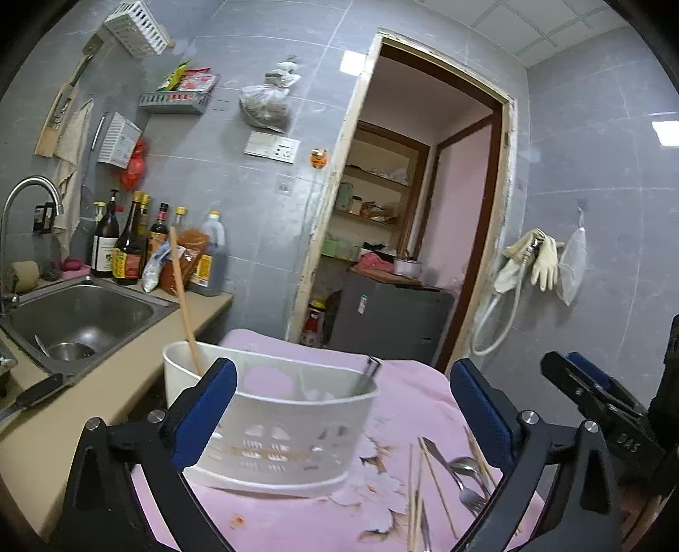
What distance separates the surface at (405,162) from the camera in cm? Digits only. 215.3
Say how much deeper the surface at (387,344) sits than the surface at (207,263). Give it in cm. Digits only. 66.3
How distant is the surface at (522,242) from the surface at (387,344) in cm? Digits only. 84.3
